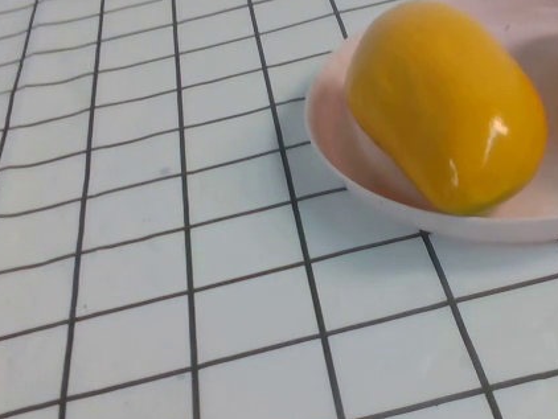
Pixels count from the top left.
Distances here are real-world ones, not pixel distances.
1. Measure the spot at (x=46, y=70) to the spot at (x=212, y=254), straight line. Tell me briefly.
They're about 0.216 metres apart.
2. which one closer to camera, the spot at (x=46, y=70) or the spot at (x=485, y=239)? Tell me briefly.
The spot at (x=485, y=239) is closer to the camera.
3. camera distance: the spot at (x=159, y=196) less than the spot at (x=312, y=328)? Return a boolean.
False
4. I need to know if the spot at (x=542, y=354) is closer than 0.36 metres to the camera. Return a boolean.
True
